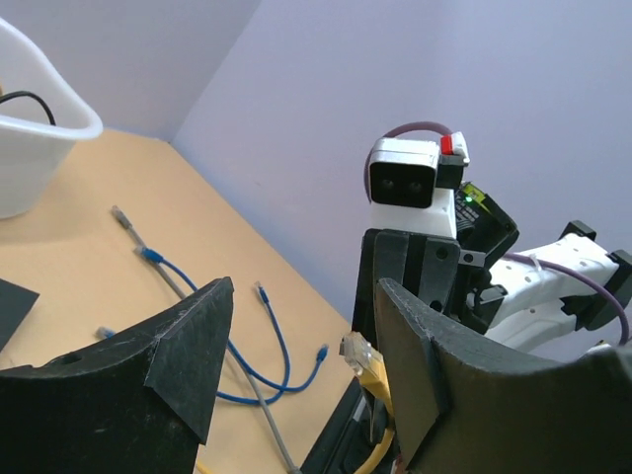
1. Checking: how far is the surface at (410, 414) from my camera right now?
9.3 cm
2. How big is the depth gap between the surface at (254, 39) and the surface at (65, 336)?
50.3 cm
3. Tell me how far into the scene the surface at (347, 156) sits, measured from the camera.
84.1 cm
